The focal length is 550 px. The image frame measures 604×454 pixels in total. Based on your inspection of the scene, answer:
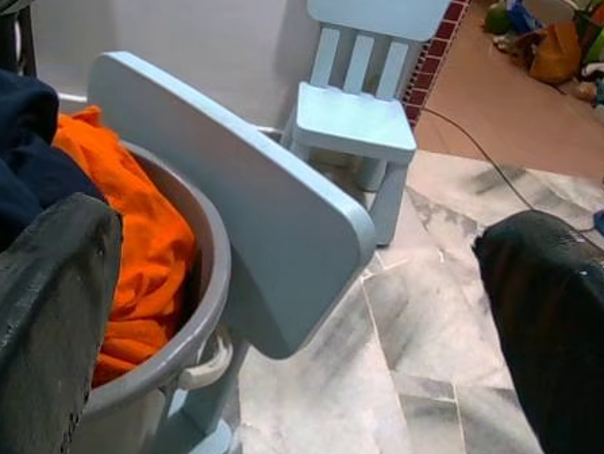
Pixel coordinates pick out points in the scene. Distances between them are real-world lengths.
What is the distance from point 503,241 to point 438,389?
118.5 cm

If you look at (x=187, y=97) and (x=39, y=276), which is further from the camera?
(x=187, y=97)

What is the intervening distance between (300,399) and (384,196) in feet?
1.849

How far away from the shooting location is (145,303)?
0.441m

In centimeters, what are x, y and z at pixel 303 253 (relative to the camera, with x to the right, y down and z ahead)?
(0.0, 2.3, 48.1)

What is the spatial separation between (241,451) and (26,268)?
997 millimetres

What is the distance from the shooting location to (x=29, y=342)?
63 mm

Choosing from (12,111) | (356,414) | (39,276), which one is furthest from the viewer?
(356,414)

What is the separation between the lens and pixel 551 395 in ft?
0.277

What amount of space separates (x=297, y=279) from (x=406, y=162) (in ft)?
3.056

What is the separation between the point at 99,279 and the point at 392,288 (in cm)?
134.4

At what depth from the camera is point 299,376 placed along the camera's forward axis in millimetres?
1133

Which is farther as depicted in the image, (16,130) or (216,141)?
(216,141)

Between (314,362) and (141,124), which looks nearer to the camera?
(141,124)

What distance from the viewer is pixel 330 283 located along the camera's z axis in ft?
1.560

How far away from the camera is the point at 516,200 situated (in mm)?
1877

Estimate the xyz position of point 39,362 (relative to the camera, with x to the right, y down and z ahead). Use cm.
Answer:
(-3.2, 1.7, 6.6)

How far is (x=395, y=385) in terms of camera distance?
1181 mm

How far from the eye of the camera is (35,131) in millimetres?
422

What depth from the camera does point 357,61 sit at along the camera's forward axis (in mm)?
1507

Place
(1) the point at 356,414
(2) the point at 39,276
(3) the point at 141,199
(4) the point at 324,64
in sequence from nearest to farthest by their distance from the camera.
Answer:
(2) the point at 39,276, (3) the point at 141,199, (1) the point at 356,414, (4) the point at 324,64

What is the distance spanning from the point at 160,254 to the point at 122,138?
183 millimetres

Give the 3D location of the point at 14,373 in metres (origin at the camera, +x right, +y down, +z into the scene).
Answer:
(-0.032, 0.016, 0.060)
